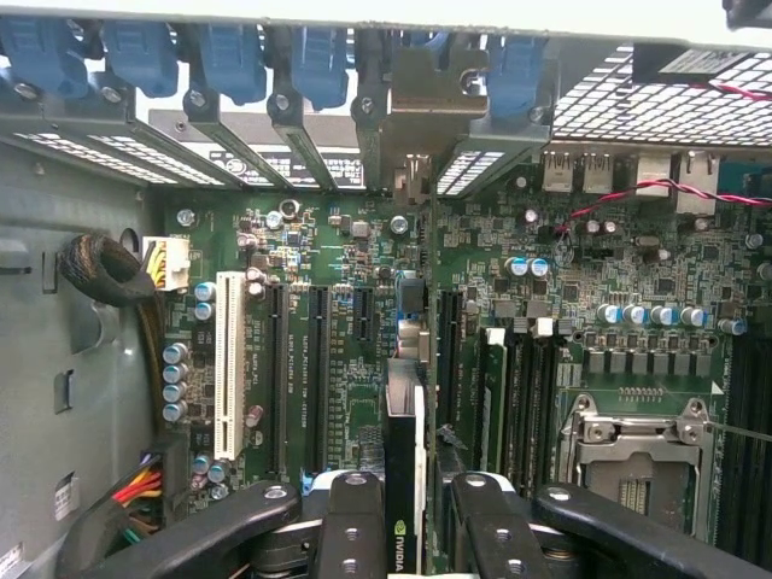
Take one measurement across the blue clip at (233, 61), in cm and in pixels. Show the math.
Real size: about 1.3 cm
Edges: (202, 68), (261, 56)
Apparent size = sqrt((261 - 202)^2 + (68 - 56)^2) = 60 px
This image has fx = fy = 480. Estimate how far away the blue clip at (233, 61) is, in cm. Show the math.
Depth = focal length * real size / apparent size = 480 * 1.3 / 60 = 10.4 cm
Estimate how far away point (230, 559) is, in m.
0.086
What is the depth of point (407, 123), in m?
0.114
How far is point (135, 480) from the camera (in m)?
0.194
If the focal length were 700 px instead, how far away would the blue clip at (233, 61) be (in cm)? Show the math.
Depth = focal length * real size / apparent size = 700 * 1.3 / 60 = 15.2 cm
